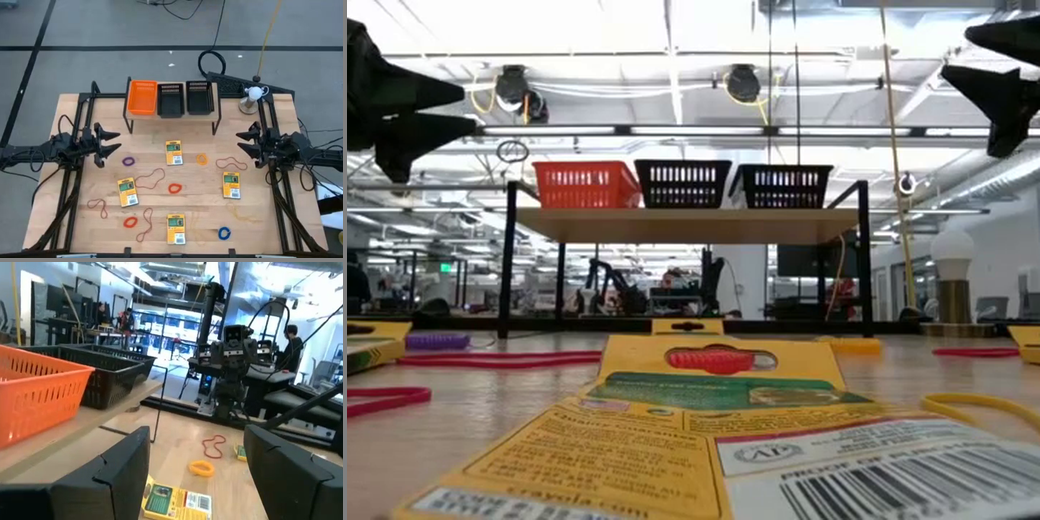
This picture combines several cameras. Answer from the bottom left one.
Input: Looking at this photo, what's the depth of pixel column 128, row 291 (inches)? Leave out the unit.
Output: 184.4
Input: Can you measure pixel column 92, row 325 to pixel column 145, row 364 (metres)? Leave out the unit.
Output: 4.858
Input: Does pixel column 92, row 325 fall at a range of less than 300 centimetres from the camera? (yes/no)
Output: no
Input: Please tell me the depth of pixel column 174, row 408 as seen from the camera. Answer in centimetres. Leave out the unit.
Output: 78.1
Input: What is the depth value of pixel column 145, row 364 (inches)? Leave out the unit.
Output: 16.3
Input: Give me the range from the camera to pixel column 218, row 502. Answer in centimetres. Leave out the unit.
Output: 38.3
